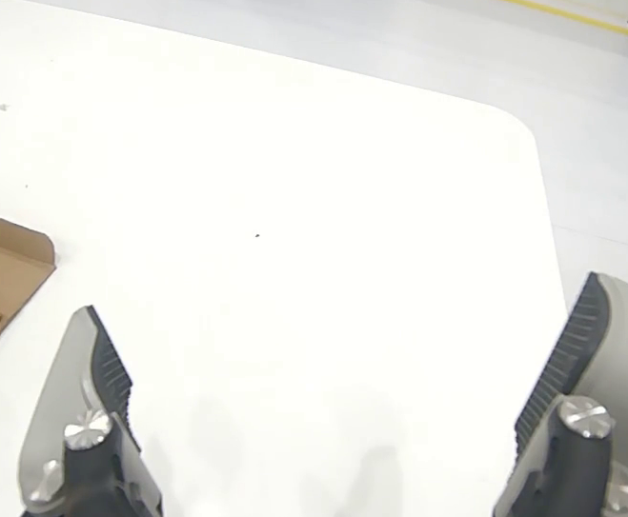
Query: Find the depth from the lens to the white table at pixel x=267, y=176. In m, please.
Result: 0.373 metres
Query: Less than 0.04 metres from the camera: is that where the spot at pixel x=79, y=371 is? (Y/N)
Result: N
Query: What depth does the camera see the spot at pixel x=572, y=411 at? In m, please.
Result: 0.080 metres
